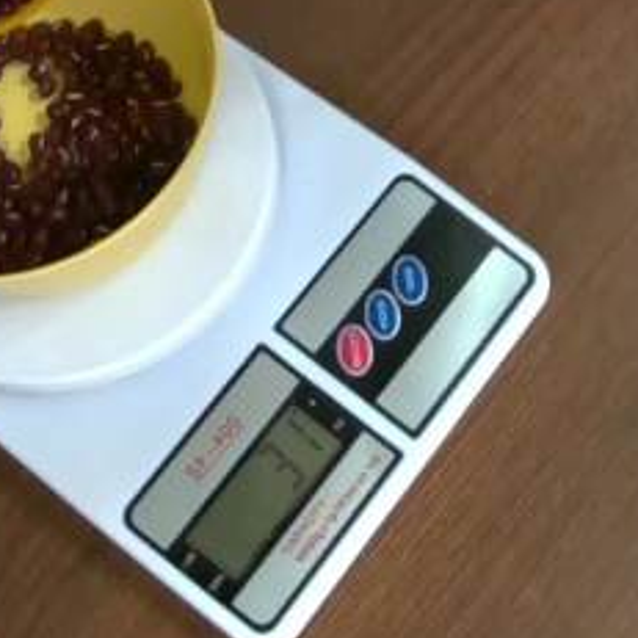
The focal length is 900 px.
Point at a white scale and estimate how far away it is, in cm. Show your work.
Position in the image: (225, 396)
Opposite edges: (41, 477), (332, 109)
Size in pixels = sqrt((332 - 41)^2 + (477 - 109)^2) = 469 px
Physical size ≈ 15.0 cm
Depth = focal length * physical size / size in pixels = 900 * 15.0 / 469 = 28.8 cm
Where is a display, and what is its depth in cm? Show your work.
Position in the image: (294, 454)
Opposite edges: (211, 559), (318, 422)
Size in pixels = sqrt((318 - 211)^2 + (559 - 422)^2) = 174 px
Physical size ≈ 5.2 cm
Depth = focal length * physical size / size in pixels = 900 * 5.2 / 174 = 26.9 cm
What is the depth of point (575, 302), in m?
0.303
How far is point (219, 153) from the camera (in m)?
0.281
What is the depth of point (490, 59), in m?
0.330
